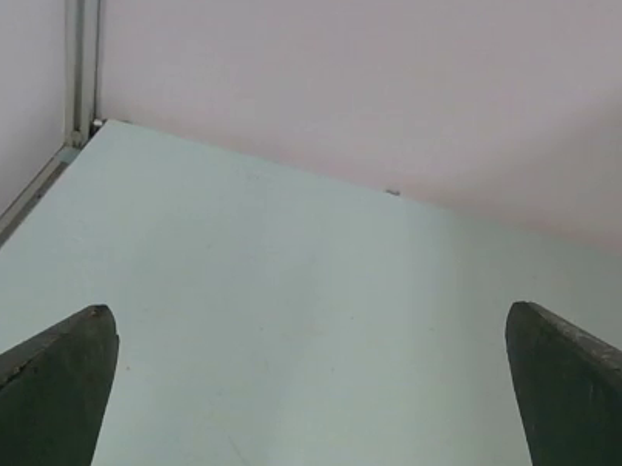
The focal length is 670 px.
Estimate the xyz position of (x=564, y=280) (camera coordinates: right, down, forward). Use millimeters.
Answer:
(273, 51, 711)

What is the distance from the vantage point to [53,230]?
59.3 cm

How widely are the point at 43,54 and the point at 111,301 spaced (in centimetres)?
26.9

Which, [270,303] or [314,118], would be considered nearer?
[270,303]

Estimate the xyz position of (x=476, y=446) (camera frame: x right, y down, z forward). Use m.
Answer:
(0.128, 0.166, 0.511)

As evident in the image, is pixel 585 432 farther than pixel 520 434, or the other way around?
pixel 520 434

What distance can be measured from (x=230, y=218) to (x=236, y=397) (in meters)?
0.217

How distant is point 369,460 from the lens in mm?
480

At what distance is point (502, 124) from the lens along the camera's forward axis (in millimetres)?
714

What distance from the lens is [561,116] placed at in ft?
2.303

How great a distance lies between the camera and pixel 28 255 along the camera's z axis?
56.4cm

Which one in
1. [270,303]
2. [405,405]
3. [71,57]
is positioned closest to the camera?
[405,405]

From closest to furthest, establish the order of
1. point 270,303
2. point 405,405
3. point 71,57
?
1. point 405,405
2. point 270,303
3. point 71,57

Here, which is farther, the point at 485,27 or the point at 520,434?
the point at 485,27

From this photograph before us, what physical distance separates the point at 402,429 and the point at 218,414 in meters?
0.141

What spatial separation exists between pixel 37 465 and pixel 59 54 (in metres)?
0.653

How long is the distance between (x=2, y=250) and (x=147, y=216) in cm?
13.3

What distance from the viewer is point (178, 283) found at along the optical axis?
57.7cm

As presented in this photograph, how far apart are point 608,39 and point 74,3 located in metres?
0.535

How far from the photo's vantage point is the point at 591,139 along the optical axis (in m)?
0.711

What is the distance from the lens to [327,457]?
18.65 inches

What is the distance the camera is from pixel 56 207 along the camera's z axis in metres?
0.618

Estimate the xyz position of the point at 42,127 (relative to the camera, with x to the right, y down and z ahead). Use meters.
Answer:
(-0.276, -0.108, 0.683)
